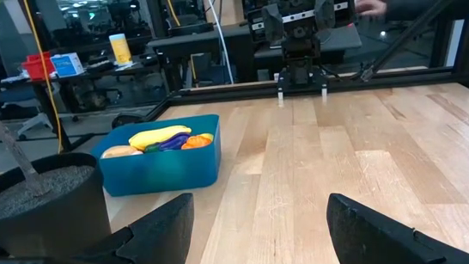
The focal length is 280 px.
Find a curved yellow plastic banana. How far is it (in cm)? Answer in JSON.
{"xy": [151, 137], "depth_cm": 44.0}
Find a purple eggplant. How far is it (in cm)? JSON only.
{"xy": [181, 138], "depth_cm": 43.1}
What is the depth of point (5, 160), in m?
2.794
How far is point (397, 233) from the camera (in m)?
0.072
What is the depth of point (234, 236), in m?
0.309
